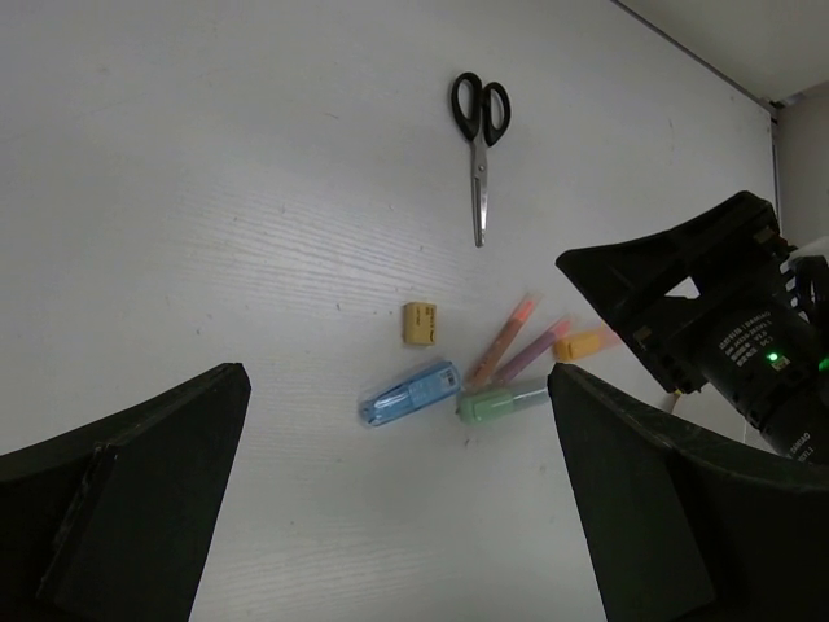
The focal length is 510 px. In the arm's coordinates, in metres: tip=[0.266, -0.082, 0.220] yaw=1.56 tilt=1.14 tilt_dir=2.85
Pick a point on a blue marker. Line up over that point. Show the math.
Blue marker: pixel (435, 382)
Where the gripper would land: (244, 391)
Offset right in the picture ≈ 0.141 m
Offset up in the picture ≈ 0.008 m
Picture right, in the arm's axes = (cos(yaw), sin(yaw)) = (cos(1.56), sin(1.56)) = (0.011, 1.000)
Picture up, in the arm's axes = (-sin(yaw), cos(yaw)) = (-1.000, 0.011)
Move = offset right * picture right + offset up * picture up = 0.141 * (0.011, 1.000) + 0.008 * (-1.000, 0.011) = (-0.006, 0.141) m
Target = tip + move = (0.266, -0.082) + (-0.006, 0.141) = (0.260, 0.059) m
Distance to move = sqrt((-0.006)^2 + 0.141^2) = 0.141 m
Lined up to begin with (within 0.02 m)? 0.141 >= 0.02, so no
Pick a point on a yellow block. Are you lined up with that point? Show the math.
Yellow block: pixel (419, 314)
Where the gripper would land: (244, 391)
Offset right in the picture ≈ 0.126 m
Offset up in the picture ≈ 0.059 m
Picture right, in the arm's axes = (cos(yaw), sin(yaw)) = (cos(1.56), sin(1.56)) = (0.011, 1.000)
Picture up, in the arm's axes = (-sin(yaw), cos(yaw)) = (-1.000, 0.011)
Move = offset right * picture right + offset up * picture up = 0.126 * (0.011, 1.000) + 0.059 * (-1.000, 0.011) = (-0.058, 0.127) m
Target = tip + move = (0.266, -0.082) + (-0.058, 0.127) = (0.208, 0.045) m
Distance to move = sqrt((-0.058)^2 + 0.127^2) = 0.140 m
Lined up (within 0.02 m)? 0.140 >= 0.02, so no
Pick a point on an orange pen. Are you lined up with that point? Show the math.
Orange pen: pixel (485, 368)
Where the gripper would land: (244, 391)
Offset right in the picture ≈ 0.195 m
Offset up in the picture ≈ 0.020 m
Picture right, in the arm's axes = (cos(yaw), sin(yaw)) = (cos(1.56), sin(1.56)) = (0.011, 1.000)
Picture up, in the arm's axes = (-sin(yaw), cos(yaw)) = (-1.000, 0.011)
Move = offset right * picture right + offset up * picture up = 0.195 * (0.011, 1.000) + 0.020 * (-1.000, 0.011) = (-0.018, 0.195) m
Target = tip + move = (0.266, -0.082) + (-0.018, 0.195) = (0.248, 0.113) m
Distance to move = sqrt((-0.018)^2 + 0.195^2) = 0.196 m
Lined up (within 0.02 m)? 0.196 >= 0.02, so no
